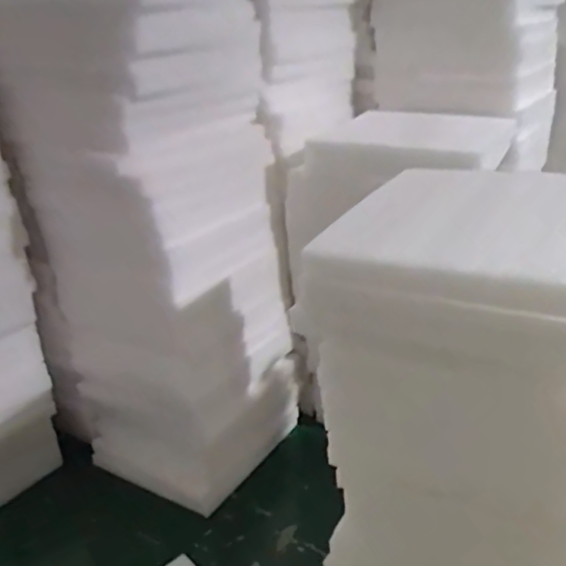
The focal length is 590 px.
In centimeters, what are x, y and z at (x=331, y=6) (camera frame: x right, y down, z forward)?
(10.4, -58.5, 128.5)

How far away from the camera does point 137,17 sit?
836mm

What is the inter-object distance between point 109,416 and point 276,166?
0.649 metres

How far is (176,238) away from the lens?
3.387 ft

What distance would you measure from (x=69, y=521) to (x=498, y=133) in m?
1.162

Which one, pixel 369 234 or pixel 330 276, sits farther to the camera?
pixel 369 234

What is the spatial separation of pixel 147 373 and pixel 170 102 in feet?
1.813

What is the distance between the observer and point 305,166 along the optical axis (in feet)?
3.808

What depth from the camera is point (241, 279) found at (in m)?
1.188

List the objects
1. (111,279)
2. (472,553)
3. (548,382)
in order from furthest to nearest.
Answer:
(111,279) > (472,553) > (548,382)

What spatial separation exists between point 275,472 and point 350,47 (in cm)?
97.4

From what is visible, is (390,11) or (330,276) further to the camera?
(390,11)

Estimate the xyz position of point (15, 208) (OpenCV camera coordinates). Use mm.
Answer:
(-488, -135, 1124)

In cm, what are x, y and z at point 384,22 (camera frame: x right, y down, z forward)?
(22.9, -58.3, 134.9)

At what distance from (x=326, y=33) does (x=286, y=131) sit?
26.6cm

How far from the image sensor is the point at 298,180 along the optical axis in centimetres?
117.2

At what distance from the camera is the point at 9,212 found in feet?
3.731

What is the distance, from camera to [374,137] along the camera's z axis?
50.00 inches

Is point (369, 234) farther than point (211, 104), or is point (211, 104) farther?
point (211, 104)

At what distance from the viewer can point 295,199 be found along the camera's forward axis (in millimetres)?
1195

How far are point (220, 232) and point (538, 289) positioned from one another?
69.7cm

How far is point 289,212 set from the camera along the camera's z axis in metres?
1.207

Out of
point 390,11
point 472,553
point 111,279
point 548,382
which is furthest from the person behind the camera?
point 390,11
